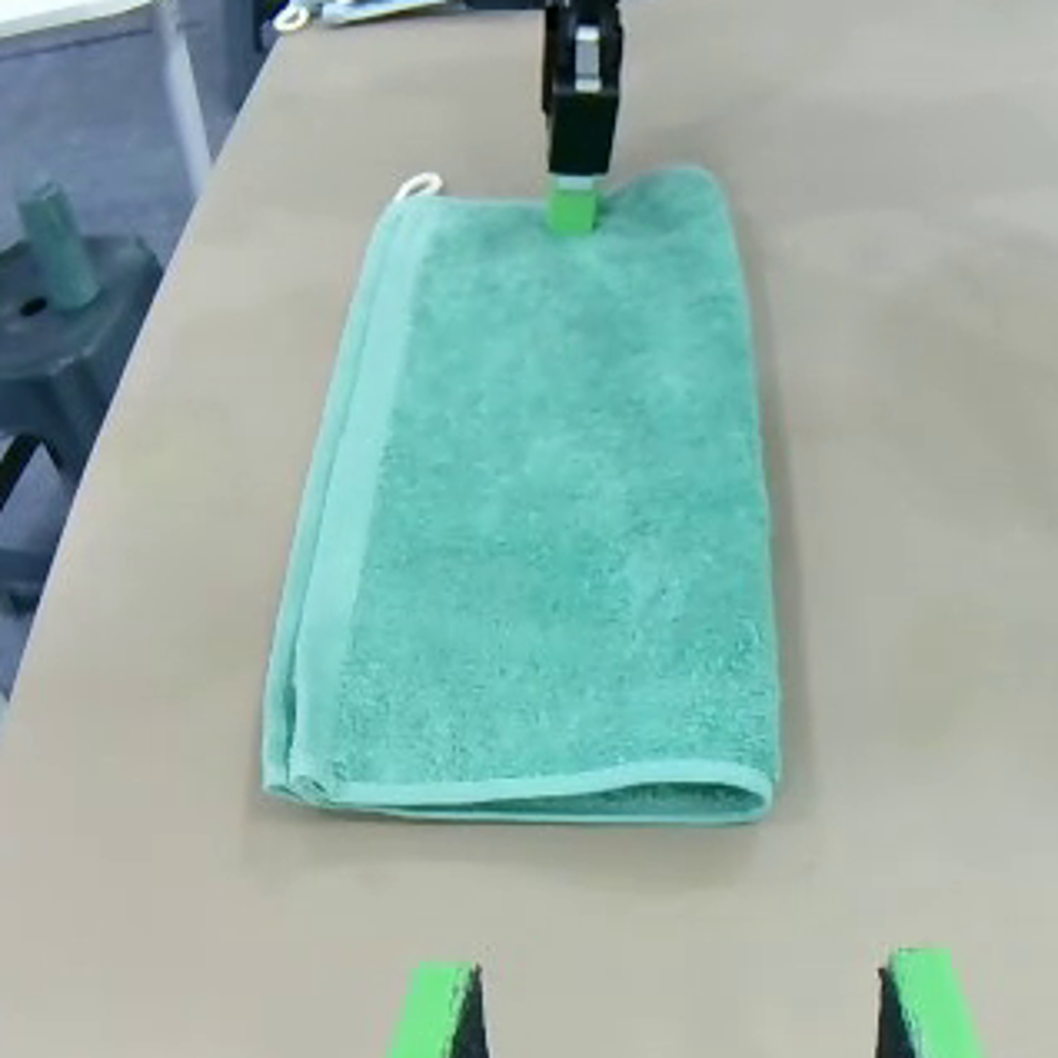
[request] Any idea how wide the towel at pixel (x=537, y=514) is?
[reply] Just about 7.1in.
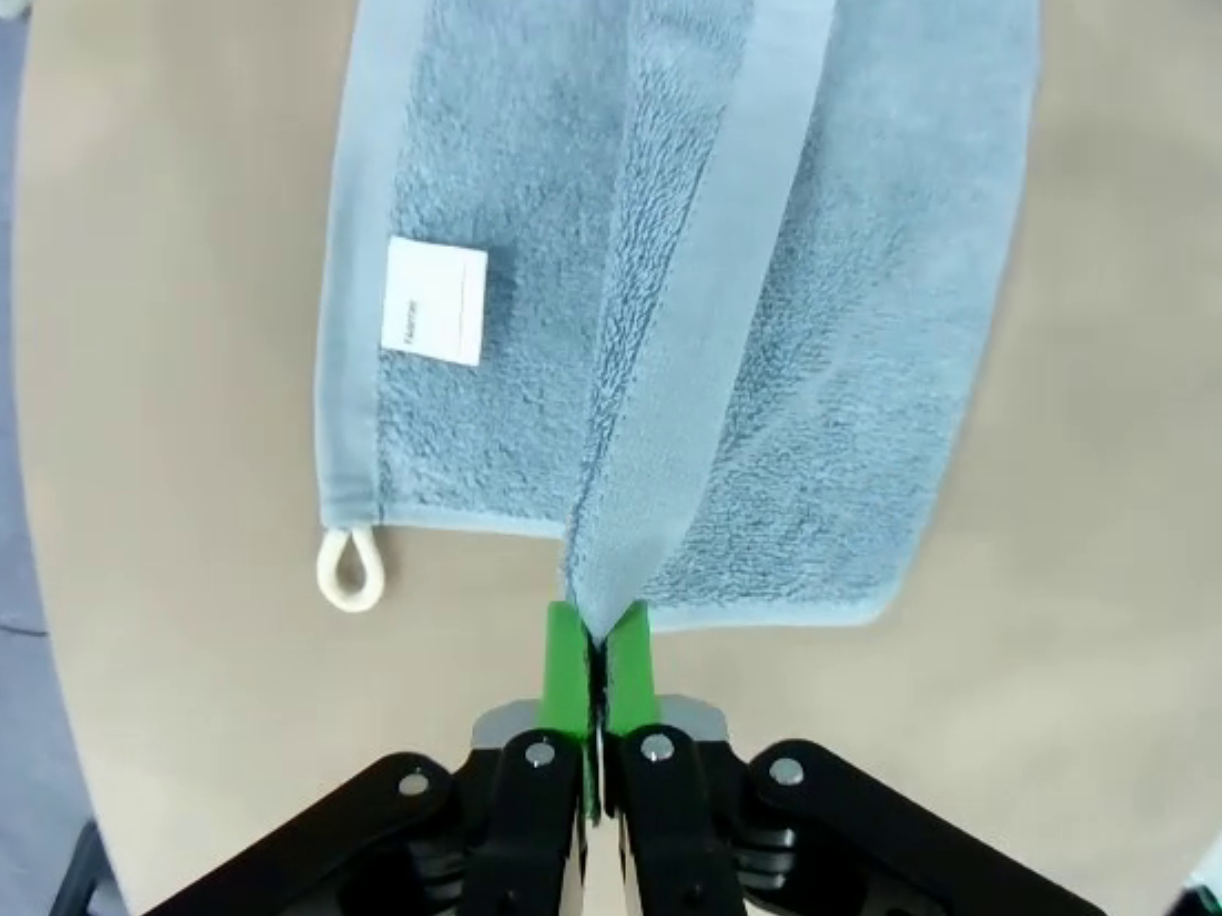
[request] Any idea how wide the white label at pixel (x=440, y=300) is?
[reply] Just about 1.1in.
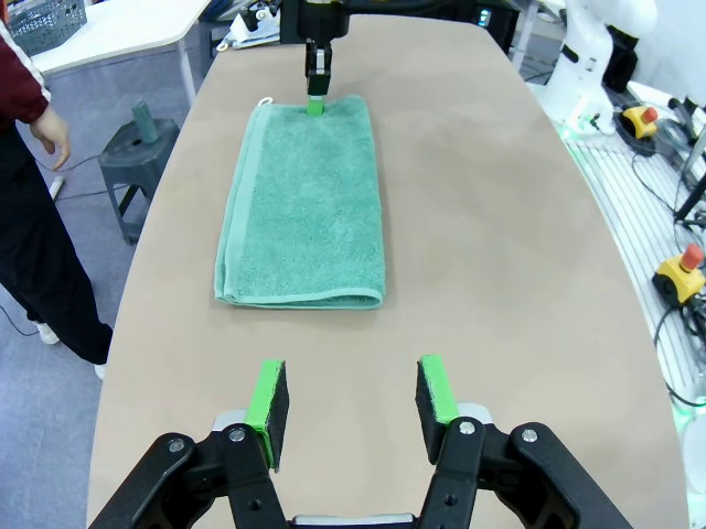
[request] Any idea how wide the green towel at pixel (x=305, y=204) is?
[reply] Just about 7.0in.
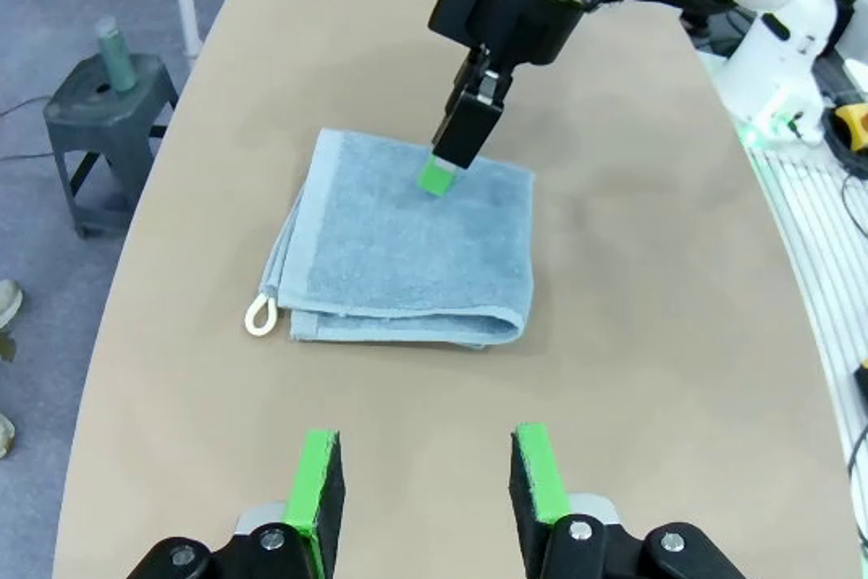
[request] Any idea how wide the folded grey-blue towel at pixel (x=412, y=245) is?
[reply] Just about 7.7in.
